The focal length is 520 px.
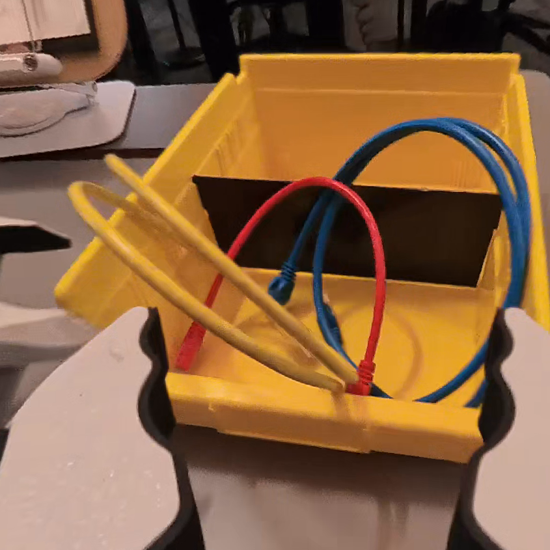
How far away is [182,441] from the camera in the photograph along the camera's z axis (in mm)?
297

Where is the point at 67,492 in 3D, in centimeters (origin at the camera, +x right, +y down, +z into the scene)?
(-3.0, 3.2, 7.6)

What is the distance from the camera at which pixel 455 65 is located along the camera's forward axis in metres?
0.398

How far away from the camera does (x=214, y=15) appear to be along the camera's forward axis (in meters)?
2.017

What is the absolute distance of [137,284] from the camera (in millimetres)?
299

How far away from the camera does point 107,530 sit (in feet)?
0.227

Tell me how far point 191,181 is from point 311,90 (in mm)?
148

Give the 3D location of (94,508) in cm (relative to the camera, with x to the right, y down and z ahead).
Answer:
(-2.5, 3.3, 7.3)

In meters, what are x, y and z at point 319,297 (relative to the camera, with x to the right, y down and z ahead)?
(0.030, 0.017, 0.329)

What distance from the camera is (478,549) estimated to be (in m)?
0.063

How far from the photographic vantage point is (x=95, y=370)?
0.339ft

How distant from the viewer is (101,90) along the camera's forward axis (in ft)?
2.289

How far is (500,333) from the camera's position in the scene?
4.39 inches
